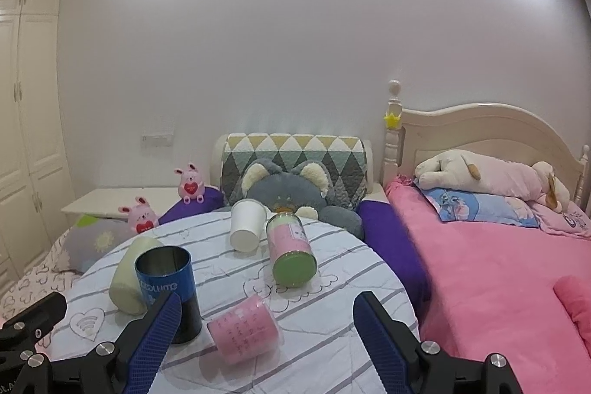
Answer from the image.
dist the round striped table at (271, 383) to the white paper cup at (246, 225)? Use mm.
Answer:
280 mm
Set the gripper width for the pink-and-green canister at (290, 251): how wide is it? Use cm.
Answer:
6.2 cm
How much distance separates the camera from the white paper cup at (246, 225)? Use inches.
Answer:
18.4 in
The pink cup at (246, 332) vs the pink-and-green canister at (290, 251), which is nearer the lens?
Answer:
the pink cup
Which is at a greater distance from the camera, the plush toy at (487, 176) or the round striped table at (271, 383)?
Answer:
the plush toy
